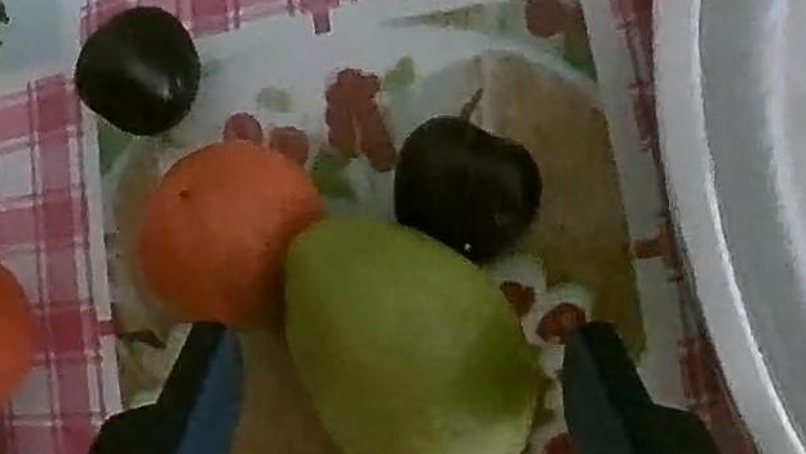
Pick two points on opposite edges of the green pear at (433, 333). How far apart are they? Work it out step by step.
True size ≈ 3.6 cm
Endpoints: (314, 404), (501, 293)
Apparent size = √((501 − 314)² + (404 − 293)²) = 217 px
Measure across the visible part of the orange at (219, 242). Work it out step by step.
True size ≈ 3.5 cm
Endpoints: (186, 318), (261, 147)
Apparent size = √((261 − 186)² + (318 − 147)²) = 187 px
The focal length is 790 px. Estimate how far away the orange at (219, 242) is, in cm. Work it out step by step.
Distance = focal length × true size ÷ apparent size = 790 × 3.5 ÷ 187 = 14.8 cm
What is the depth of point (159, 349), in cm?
16.5
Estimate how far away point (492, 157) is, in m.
0.142
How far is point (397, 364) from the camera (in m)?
0.119
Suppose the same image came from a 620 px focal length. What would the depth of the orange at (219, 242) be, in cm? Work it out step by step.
Distance = focal length × true size ÷ apparent size = 620 × 3.5 ÷ 187 = 11.6 cm
